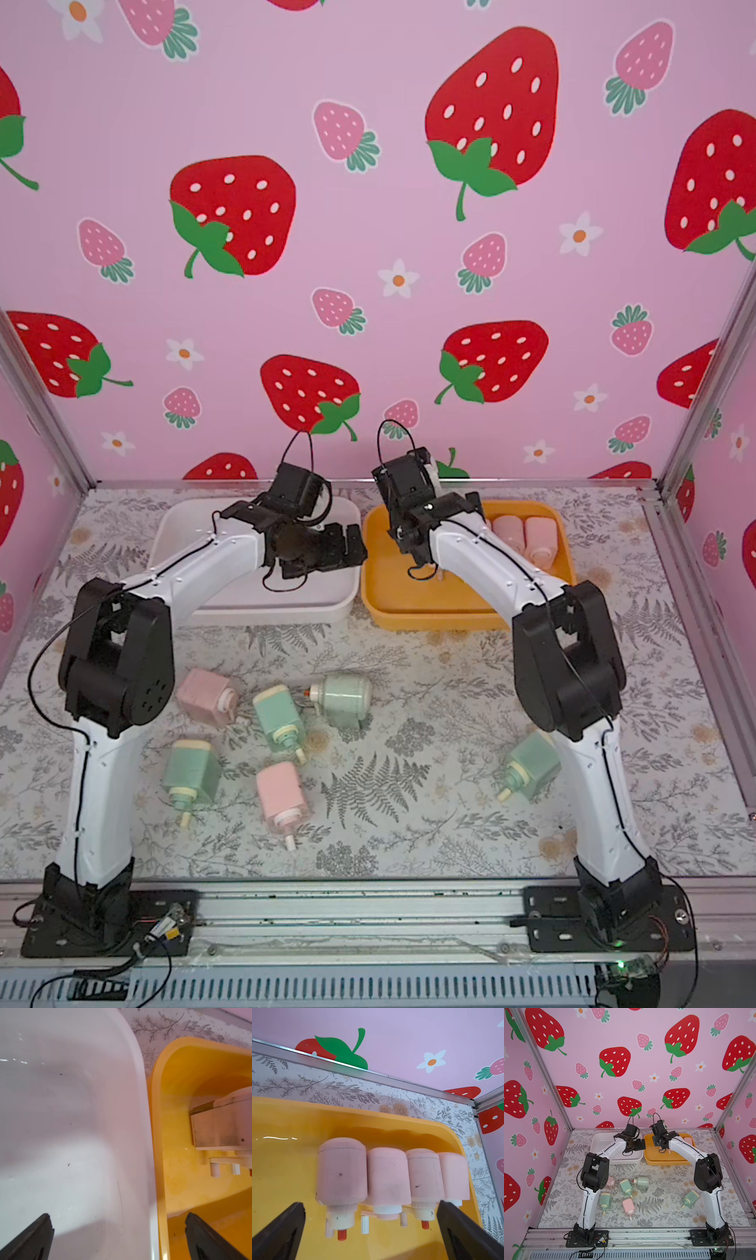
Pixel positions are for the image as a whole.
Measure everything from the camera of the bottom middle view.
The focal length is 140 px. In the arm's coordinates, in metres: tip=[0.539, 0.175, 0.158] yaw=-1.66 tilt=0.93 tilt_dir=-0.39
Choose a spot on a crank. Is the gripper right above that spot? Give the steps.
Crank: at (365, 1224)
Spot straight below the gripper: (351, 1207)
Gap right in the picture ≈ 0.038 m
Gap up in the picture ≈ -0.024 m
Picture right, in the arm's axes = (cos(yaw), sin(yaw)) = (cos(-1.66), sin(-1.66)) = (-0.089, -0.996)
Picture up, in the arm's axes = (-sin(yaw), cos(yaw)) = (0.996, -0.089)
Move = gap right × picture right + gap up × picture up = 0.038 × (-0.089, -0.996) + (-0.024) × (0.996, -0.089) = (-0.027, -0.036) m
New position = tip + move = (0.539, 0.175) + (-0.027, -0.036) = (0.512, 0.139) m
Length of the move = √((-0.027)² + (-0.036)²) = 0.045 m
Lined up (within 0.02 m)? 0.045 ≥ 0.02, so no
